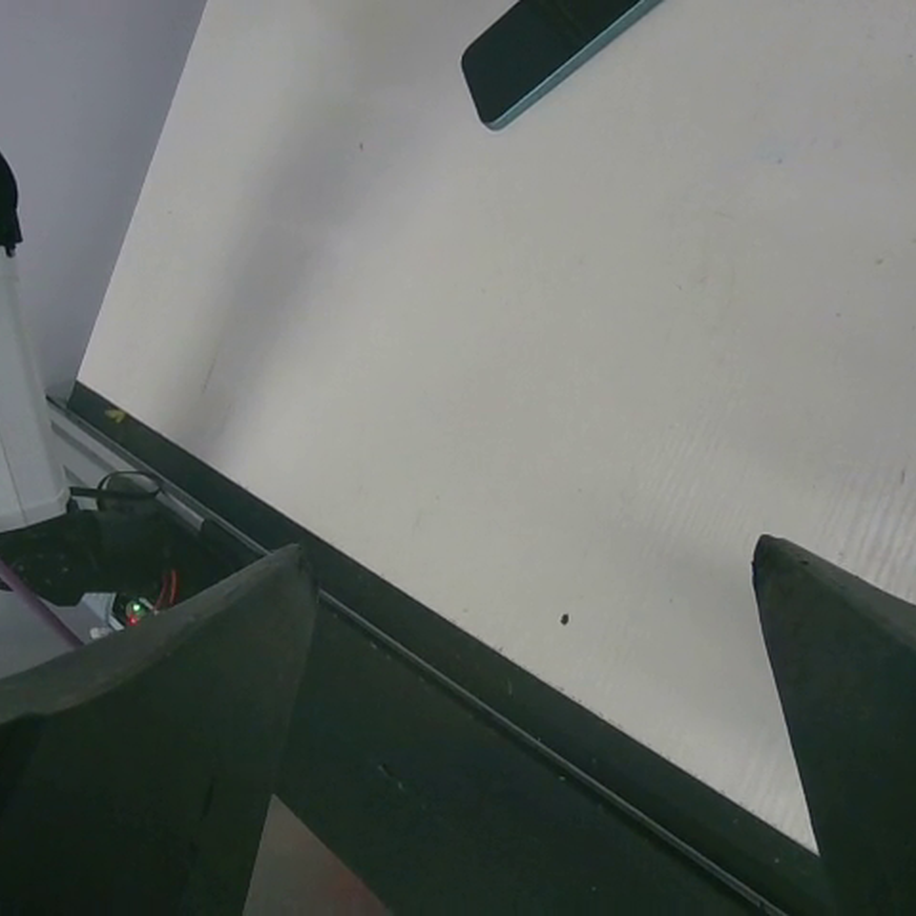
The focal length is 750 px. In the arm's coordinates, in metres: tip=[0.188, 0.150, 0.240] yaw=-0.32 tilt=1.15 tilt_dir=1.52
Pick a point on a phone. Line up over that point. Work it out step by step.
Phone: pixel (541, 39)
Spot straight below the gripper: (797, 588)
Gap right in the image ≈ -0.130 m
Gap up in the image ≈ 0.344 m
Image right, in the arm's axes = (cos(yaw), sin(yaw)) = (cos(-0.32), sin(-0.32)) = (0.949, -0.315)
Image up, in the arm's axes = (-sin(yaw), cos(yaw)) = (0.315, 0.949)
Move = gap right × image right + gap up × image up = -0.130 × (0.949, -0.315) + 0.344 × (0.315, 0.949) = (-0.015, 0.367) m
Target = tip + move = (0.188, 0.150) + (-0.015, 0.367) = (0.173, 0.517) m
Length of the move = √((-0.015)² + 0.367²) = 0.367 m
Already lined up (within 0.02 m)? 0.367 ≥ 0.02, so no
